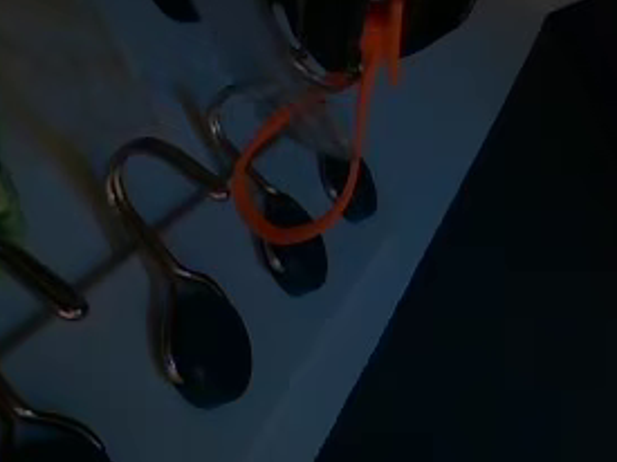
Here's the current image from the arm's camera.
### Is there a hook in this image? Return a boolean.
true

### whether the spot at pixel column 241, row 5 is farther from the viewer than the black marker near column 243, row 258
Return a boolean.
not in frame

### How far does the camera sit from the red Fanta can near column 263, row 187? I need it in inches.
no red Fanta can visible

